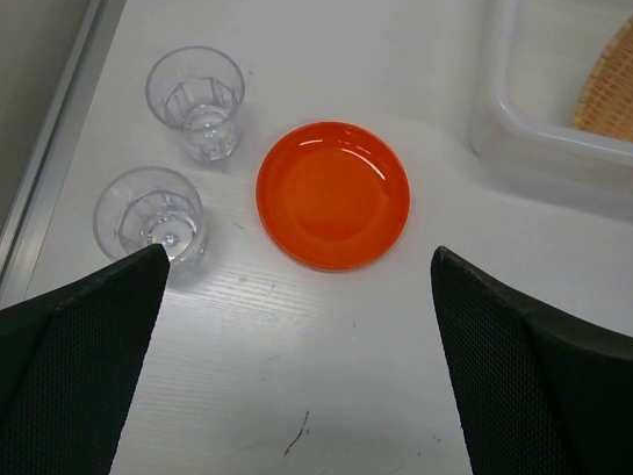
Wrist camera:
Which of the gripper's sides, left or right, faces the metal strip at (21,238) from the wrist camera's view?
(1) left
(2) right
1
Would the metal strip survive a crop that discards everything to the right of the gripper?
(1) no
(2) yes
2
